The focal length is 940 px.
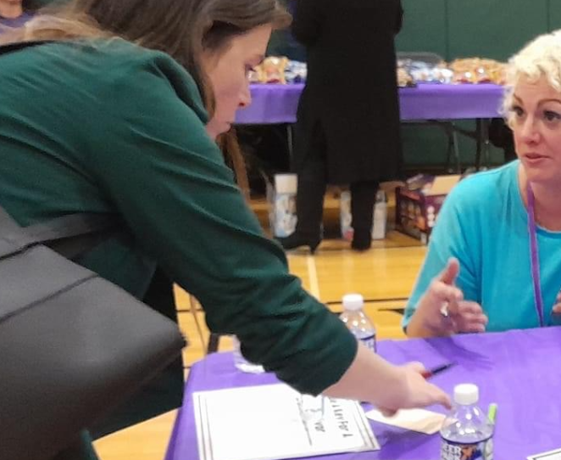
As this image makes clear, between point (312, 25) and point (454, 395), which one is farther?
point (312, 25)

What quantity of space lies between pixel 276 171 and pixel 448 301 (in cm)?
473

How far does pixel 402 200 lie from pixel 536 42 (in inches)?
141

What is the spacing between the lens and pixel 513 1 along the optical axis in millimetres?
6976

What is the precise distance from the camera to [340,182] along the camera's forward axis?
4.98m

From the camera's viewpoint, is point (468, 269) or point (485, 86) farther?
point (485, 86)

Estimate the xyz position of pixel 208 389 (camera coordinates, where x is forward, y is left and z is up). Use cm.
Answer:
(157, 12, -27)

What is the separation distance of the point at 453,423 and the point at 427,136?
19.1 ft

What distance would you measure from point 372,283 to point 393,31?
140cm

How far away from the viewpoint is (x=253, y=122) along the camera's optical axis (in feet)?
17.2

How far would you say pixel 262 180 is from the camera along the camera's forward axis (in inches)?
261

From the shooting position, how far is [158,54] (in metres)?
1.02

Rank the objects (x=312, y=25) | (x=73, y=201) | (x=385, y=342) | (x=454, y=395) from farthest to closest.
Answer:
(x=312, y=25)
(x=385, y=342)
(x=454, y=395)
(x=73, y=201)

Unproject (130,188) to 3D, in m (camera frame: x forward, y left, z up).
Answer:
(0.98, 0.15, 0.04)

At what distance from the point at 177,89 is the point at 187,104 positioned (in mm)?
21

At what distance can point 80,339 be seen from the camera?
0.81 meters

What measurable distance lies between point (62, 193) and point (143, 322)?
0.20 m

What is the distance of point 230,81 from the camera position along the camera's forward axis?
1.25 meters

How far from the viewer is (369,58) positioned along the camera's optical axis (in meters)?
4.89

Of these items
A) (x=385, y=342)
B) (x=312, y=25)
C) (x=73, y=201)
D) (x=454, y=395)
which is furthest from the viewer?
(x=312, y=25)

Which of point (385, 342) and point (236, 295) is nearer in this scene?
point (236, 295)

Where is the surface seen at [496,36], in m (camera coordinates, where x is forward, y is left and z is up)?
(6.98, -1.59, 1.42)

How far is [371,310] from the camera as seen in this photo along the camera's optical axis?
3.93 meters
